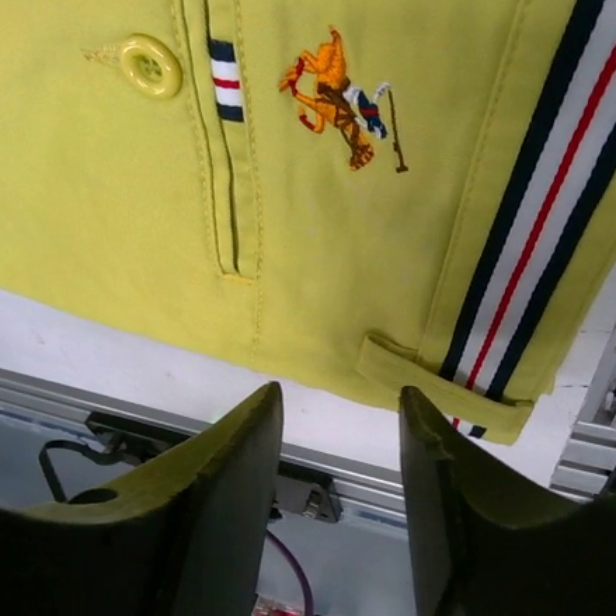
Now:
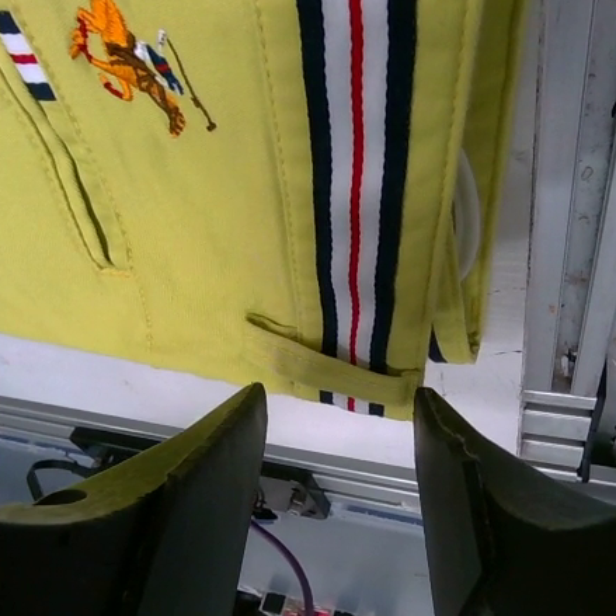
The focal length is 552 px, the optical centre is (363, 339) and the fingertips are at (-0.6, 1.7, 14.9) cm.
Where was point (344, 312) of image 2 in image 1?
[475, 344]
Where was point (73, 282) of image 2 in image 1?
[191, 283]
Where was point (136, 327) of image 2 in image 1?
[244, 331]
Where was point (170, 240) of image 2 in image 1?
[309, 258]
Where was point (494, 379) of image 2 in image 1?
[554, 408]
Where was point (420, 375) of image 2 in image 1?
[532, 406]
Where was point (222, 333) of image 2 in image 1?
[336, 346]
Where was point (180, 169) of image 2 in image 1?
[346, 197]
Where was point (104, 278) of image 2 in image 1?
[224, 283]
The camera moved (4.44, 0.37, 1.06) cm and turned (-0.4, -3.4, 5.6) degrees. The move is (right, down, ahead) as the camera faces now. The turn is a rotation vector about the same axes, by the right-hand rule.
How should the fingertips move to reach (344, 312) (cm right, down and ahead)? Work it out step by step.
Match in image 1: (475, 344)
Lens distortion: small
Corrected for the turn = (475, 344) rotated by (0.4, 3.4, -5.6) degrees = (509, 327)
Disparity in x = 509 - 344 = 165 px
Pixels from centre = 509 - 363 = 146 px
Depth = (focal length · move right - pixels from centre · move ahead) / disparity = (552 · 4.44 - 146 · 1.06) / 165 = (2450.88 - 154.76) / 165 = 2296.12 / 165 = 13.9 cm
Right of the camera = (x - centre x) · depth / focal length = (344 - 363) · 13.9 / 552 = -0.5 cm
Down from the camera = (y - centre y) · depth / focal length = (312 - 339) · 13.9 / 552 = -0.7 cm
Offset = (right, down, depth) - fingertips = (-0.5, -0.7, 13.9) - (-0.6, 1.7, 14.9) = (0.1, -2.4, -1.0) cm
Would the fingertips close on that exact spot? no
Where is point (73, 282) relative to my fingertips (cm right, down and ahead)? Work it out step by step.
Match in image 1: (191, 283)
Lens distortion: small
Corrected for the turn = (191, 283) rotated by (0.4, 3.4, -5.6) degrees = (221, 295)
Disparity in x = 221 - 73 = 148 px
Pixels from centre = 221 - 363 = -142 px
Depth = (focal length · move right - pixels from centre · move ahead) / disparity = (552 · 4.44 - (-142) · 1.06) / 148 = (2450.88 - (-150.52)) / 148 = 2601.4 / 148 = 17.6 cm
Right of the camera ≈ -9.4 cm
Down from the camera ≈ -1.8 cm
Offset = (right, down, depth) - fingertips = (-9.4, -1.8, 17.6) - (-0.6, 1.7, 14.9) = (-8.8, -3.5, 2.7) cm
Would the fingertips close on that exact spot? no
